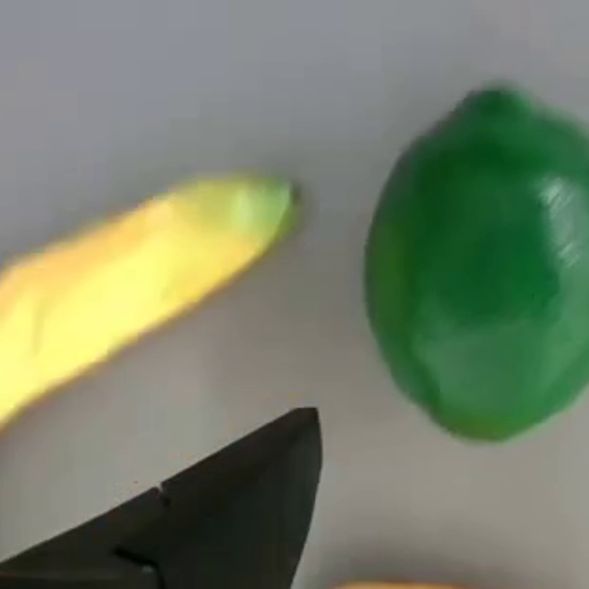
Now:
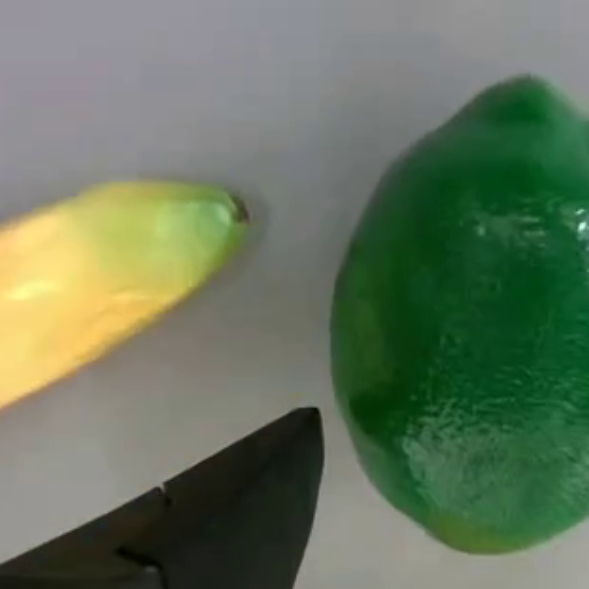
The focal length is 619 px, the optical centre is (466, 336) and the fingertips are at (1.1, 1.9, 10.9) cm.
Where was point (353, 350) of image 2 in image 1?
[384, 290]
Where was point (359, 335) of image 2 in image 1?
[387, 280]
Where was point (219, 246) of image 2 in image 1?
[281, 221]
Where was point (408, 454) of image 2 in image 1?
[426, 362]
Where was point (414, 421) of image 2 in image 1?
[430, 338]
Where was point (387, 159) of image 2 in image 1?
[399, 148]
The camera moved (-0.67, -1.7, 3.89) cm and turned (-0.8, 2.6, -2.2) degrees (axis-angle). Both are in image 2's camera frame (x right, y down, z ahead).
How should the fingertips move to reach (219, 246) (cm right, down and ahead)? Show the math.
Match in image 1: (281, 221)
Lens distortion: small
Corrected for the turn = (281, 221) rotated by (0.8, -2.6, 2.2) degrees = (254, 203)
Parallax in y = 203 - 246 = -43 px
Pixels from centre = 203 - 336 = -133 px
Depth = (focal length · move down - pixels from centre · move ahead) / parallax = (619 · (-1.7) - (-133) · 3.89) / (-43) = (-1052.3 - (-517.37)) / (-43) = -534.93 / (-43) = 12.4 cm
Right of the camera = (x - centre x) · depth / focal length = (219 - 466) · 12.4 / 619 = -4.9 cm
Down from the camera = (y - centre y) · depth / focal length = (246 - 336) · 12.4 / 619 = -1.8 cm
Offset = (right, down, depth) - fingertips = (-4.9, -1.8, 12.4) - (1.1, 1.9, 10.9) = (-6.0, -3.7, 1.5) cm
Would the fingertips close on that exact spot? no
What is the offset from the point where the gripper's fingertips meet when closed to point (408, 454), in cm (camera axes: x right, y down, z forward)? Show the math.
Match in image 1: (426, 362)
Lens distortion: small
Corrected for the turn = (426, 362) rotated by (0.8, -2.6, 2.2) degrees = (397, 351)
Parallax in y = 351 - 454 = -103 px
Pixels from centre = 351 - 336 = 15 px
Depth = (focal length · move down - pixels from centre · move ahead) / parallax = (619 · (-1.7) - 15 · 3.89) / (-103) = (-1052.3 - 58.35) / (-103) = -1110.65 / (-103) = 10.8 cm
Right of the camera = (x - centre x) · depth / focal length = (408 - 466) · 10.8 / 619 = -1.0 cm
Down from the camera = (y - centre y) · depth / focal length = (454 - 336) · 10.8 / 619 = 2.1 cm
Offset = (right, down, depth) - fingertips = (-1.0, 2.1, 10.8) - (1.1, 1.9, 10.9) = (-2.1, 0.2, -0.1) cm
Would the fingertips close on that exact spot? maybe
